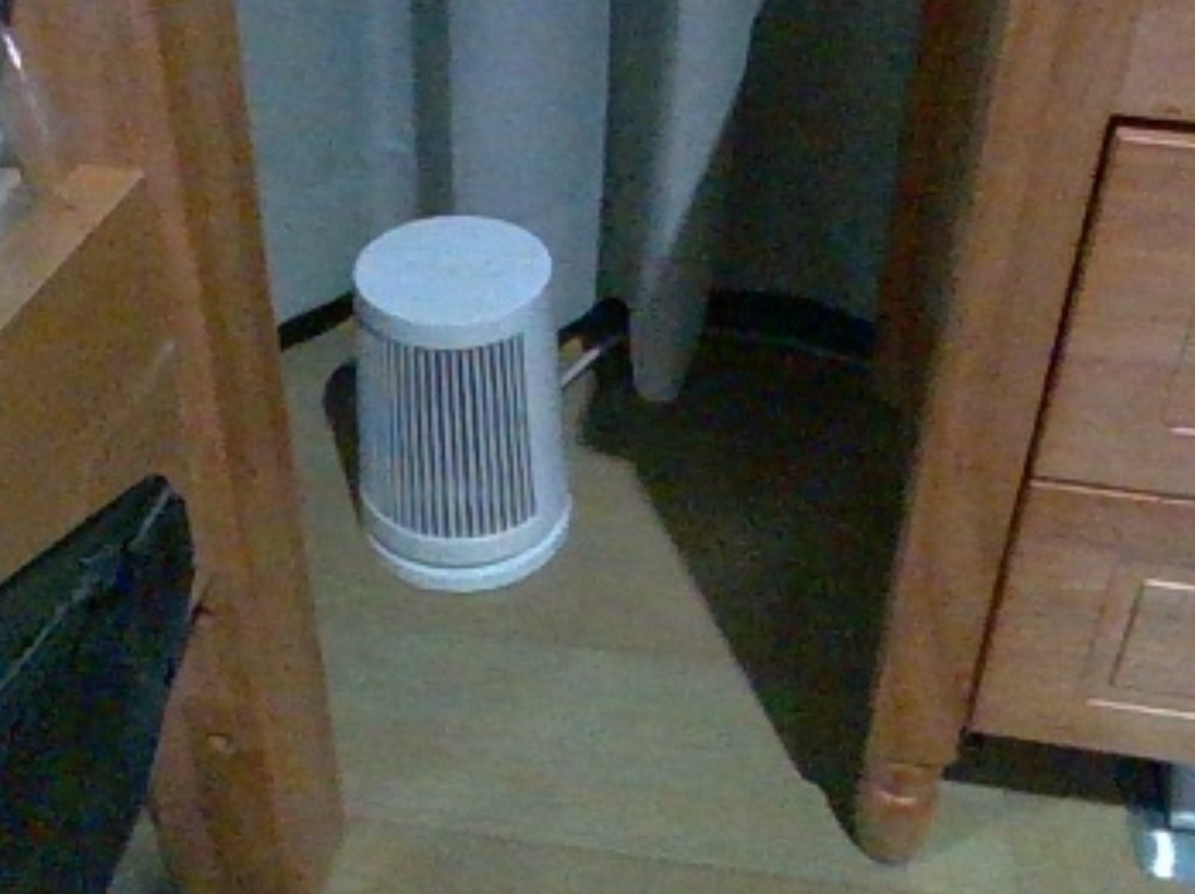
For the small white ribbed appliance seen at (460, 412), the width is 11.7 centimetres.
